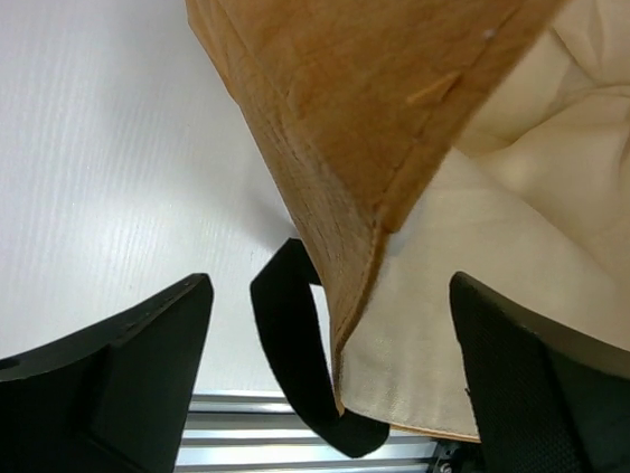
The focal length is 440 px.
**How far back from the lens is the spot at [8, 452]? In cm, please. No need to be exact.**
6 cm

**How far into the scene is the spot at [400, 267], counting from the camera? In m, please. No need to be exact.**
0.18 m

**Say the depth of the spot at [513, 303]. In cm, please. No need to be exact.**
12 cm

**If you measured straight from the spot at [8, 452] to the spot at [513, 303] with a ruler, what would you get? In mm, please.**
112 mm

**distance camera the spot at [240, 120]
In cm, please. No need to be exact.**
31 cm

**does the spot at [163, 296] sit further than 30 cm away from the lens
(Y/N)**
N

